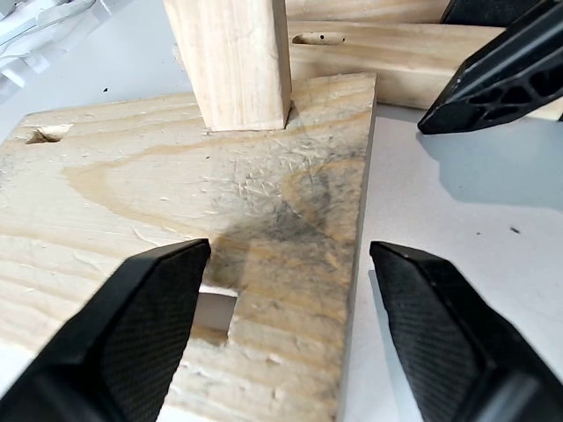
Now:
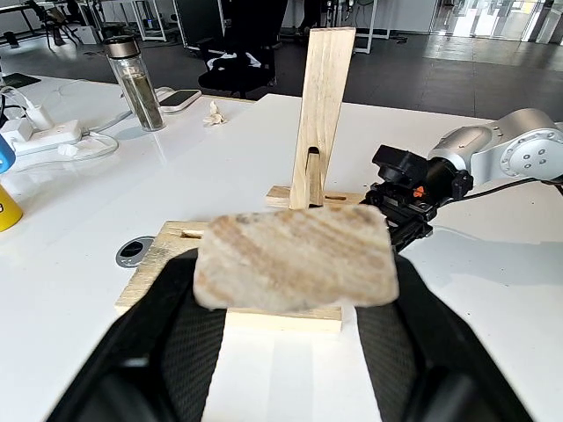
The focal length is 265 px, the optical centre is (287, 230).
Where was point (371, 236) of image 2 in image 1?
moved
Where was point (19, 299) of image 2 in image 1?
out of view
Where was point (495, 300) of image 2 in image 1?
out of view
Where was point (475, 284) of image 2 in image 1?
out of view
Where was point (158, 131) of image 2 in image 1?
out of view
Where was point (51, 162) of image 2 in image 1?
out of view
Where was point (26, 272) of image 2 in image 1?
out of view
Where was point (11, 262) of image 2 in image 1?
out of view
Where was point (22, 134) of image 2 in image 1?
out of view
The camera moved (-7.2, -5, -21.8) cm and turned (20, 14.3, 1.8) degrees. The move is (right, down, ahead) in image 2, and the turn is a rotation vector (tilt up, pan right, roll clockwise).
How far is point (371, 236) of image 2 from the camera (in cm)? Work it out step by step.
Same point in image 1: it moved, so can't triangulate
Depth by eye ~ 6.6 cm
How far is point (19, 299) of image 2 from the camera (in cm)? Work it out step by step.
Same point in image 1: out of view, so can't triangulate
Depth by eye ~ 31.8 cm
